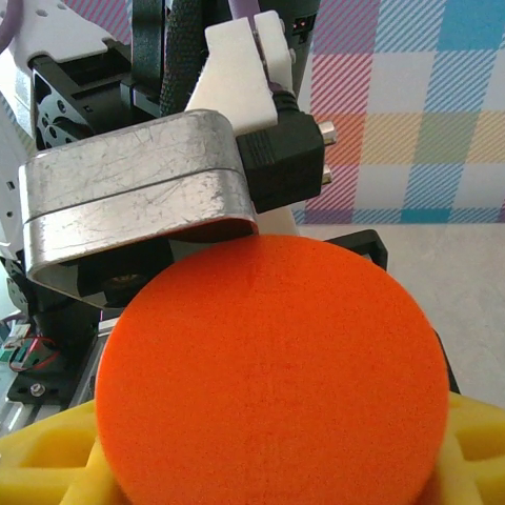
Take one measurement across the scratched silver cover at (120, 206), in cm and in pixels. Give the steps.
Actual size: about 3.9 cm
Edge pixels: (24, 235), (242, 170)
Size in pixels = sqrt((242 - 24)^2 + (235 - 170)^2) = 227 px
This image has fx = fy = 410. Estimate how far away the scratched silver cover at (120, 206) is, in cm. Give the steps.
Distance = focal length * actual size / size in pixels = 410 * 3.9 / 227 = 7.0 cm
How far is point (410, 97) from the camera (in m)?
0.625
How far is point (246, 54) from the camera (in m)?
0.087
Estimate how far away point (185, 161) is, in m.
0.069
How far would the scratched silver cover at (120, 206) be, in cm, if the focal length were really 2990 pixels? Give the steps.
Distance = focal length * actual size / size in pixels = 2990 * 3.9 / 227 = 51.4 cm
